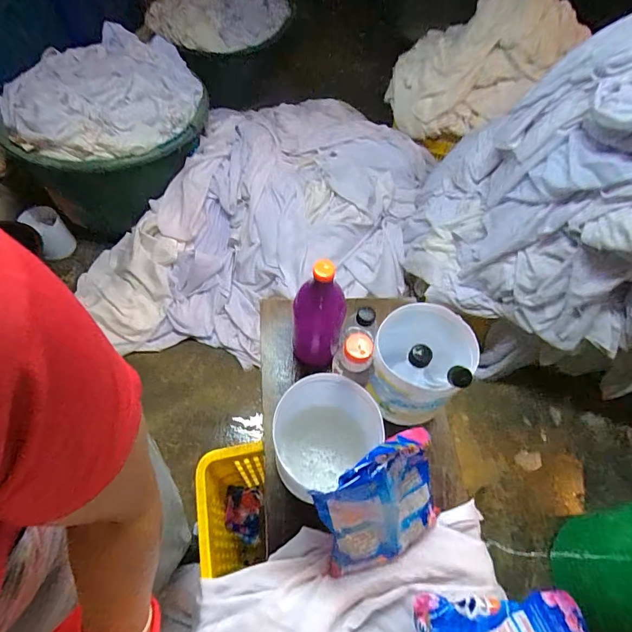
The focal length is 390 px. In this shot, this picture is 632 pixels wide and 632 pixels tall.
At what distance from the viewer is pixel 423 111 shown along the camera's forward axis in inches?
65.75

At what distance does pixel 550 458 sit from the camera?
4.246ft

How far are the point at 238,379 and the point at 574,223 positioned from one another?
3.666 feet

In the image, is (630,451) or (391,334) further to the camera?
(630,451)

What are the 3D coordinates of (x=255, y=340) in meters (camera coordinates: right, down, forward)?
(-0.222, 0.090, 1.427)

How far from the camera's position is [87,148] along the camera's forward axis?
4.305 ft

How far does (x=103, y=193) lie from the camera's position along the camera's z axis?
1.463m

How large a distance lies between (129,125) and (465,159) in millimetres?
1163

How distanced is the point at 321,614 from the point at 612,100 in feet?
3.712

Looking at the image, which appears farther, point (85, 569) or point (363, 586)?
point (363, 586)

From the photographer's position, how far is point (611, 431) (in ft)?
4.437

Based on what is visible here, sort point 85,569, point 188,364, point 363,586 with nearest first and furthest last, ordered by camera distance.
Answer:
point 85,569 → point 363,586 → point 188,364

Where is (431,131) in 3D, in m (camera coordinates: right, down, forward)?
(0.510, -0.818, 1.738)

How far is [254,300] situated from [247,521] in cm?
83.8

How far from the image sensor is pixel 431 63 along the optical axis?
5.172ft

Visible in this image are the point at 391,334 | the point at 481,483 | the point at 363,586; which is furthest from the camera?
the point at 481,483

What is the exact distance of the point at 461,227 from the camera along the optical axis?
1253mm

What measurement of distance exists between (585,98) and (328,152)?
2.984 feet

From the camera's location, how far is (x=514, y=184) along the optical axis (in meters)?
1.125

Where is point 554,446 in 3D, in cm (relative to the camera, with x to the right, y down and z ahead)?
(80.0, 43.7, 131.4)

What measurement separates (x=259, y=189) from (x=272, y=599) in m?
1.310

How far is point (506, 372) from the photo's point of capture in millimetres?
1380

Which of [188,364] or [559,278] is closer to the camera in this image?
[559,278]
